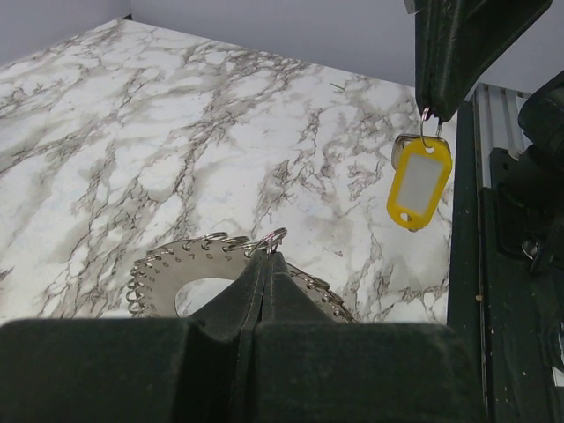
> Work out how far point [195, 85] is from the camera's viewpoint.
I'd say 0.554 m.
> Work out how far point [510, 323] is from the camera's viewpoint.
I'd say 0.309 m.
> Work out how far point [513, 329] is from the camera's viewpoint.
I'd say 0.305 m.
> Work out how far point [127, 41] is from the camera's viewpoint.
I'd say 0.650 m.
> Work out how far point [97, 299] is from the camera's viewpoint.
I'd say 0.292 m.
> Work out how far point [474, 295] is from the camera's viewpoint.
I'd say 0.331 m.
